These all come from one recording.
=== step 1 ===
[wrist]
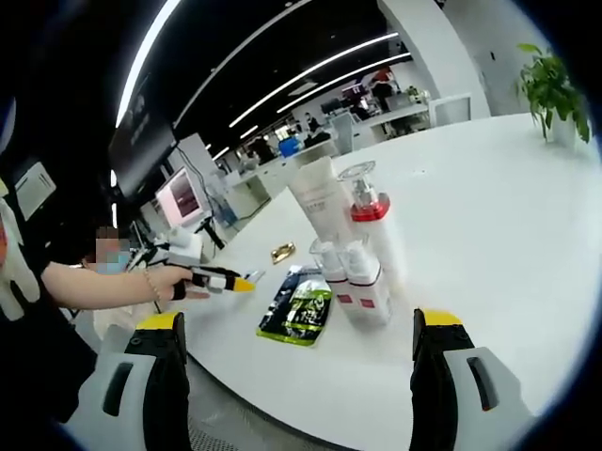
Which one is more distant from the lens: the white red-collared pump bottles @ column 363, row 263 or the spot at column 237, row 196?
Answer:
the spot at column 237, row 196
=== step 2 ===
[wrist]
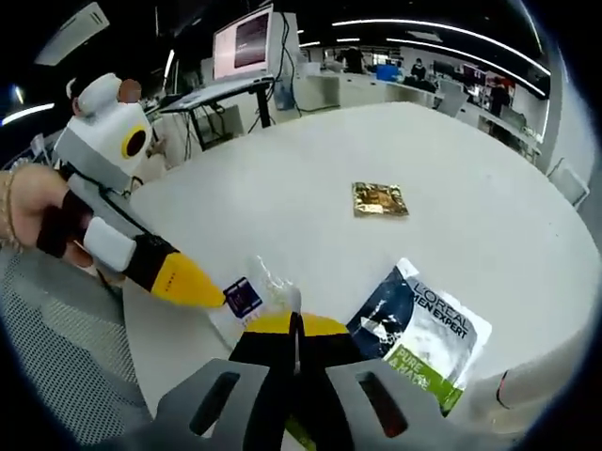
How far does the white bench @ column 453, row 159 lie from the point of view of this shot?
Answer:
30.1 cm
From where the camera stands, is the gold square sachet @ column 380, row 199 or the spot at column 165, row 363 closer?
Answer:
the spot at column 165, row 363
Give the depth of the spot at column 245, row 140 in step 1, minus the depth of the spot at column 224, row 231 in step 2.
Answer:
490.5 cm
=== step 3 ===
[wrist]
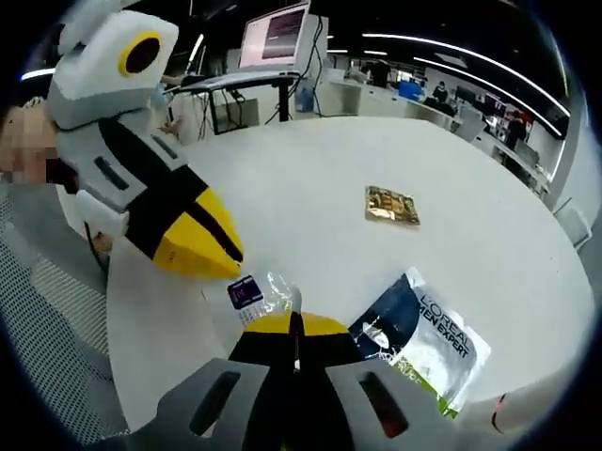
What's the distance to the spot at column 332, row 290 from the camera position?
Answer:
14.0 cm
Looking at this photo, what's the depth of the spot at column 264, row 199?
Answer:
21.8 cm
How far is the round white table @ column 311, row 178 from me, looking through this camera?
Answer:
25.2 cm
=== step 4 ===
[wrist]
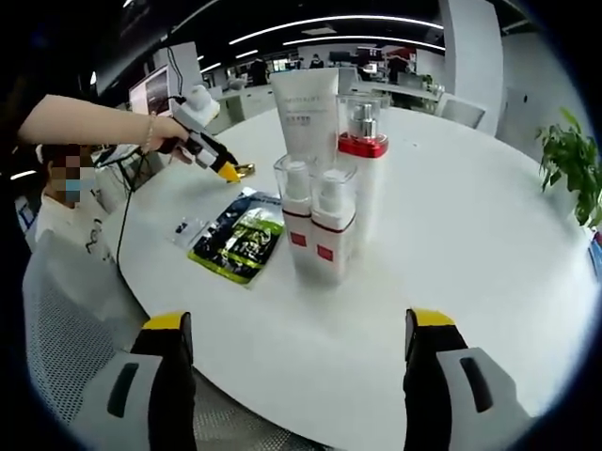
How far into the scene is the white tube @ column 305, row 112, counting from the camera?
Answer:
15.2 cm
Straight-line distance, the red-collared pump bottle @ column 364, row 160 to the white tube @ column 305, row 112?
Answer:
6.5 cm
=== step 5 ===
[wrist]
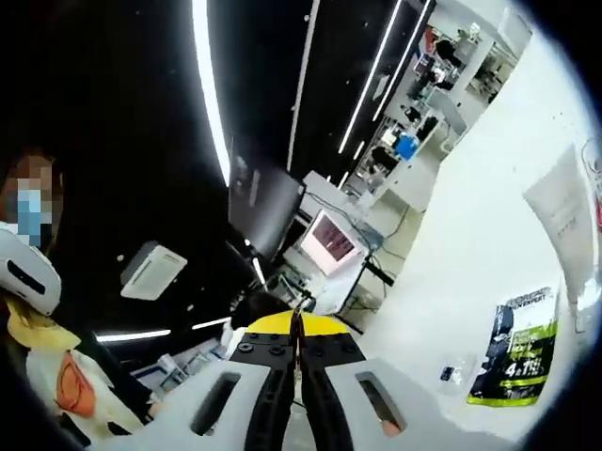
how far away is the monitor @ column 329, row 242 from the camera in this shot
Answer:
82.7 cm
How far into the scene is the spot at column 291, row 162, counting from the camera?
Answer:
428.4 cm
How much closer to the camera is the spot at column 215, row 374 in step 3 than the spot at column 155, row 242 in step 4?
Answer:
23.6 cm
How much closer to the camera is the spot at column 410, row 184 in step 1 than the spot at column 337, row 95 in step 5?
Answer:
304.2 cm
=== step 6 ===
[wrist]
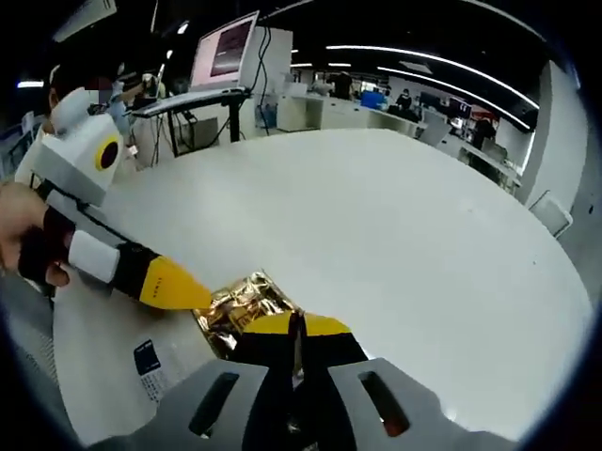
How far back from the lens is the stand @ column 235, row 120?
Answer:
60.6 cm
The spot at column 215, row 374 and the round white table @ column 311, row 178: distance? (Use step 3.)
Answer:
23.5 cm
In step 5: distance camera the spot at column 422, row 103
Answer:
384.1 cm
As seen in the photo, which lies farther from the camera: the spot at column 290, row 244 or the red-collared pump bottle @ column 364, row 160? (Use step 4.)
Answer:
the spot at column 290, row 244
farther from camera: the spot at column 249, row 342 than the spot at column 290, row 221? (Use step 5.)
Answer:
no
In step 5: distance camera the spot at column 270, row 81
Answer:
215.1 cm
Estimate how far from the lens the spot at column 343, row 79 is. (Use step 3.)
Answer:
270.3 cm
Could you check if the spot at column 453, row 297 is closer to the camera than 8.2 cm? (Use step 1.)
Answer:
no
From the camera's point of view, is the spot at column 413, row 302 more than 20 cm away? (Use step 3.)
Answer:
no
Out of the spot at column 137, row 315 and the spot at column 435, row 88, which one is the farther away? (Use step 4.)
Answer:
the spot at column 435, row 88
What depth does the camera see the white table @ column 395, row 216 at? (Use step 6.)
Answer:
23.3 cm
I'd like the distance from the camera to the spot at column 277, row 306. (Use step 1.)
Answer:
32.5 cm
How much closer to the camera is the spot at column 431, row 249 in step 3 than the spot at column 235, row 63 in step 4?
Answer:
358.5 cm
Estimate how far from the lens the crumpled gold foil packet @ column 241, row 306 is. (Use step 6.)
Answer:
13.1 cm
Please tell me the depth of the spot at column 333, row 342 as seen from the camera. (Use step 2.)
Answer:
7.5 cm
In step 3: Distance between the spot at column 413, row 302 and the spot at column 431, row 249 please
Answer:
7.2 cm
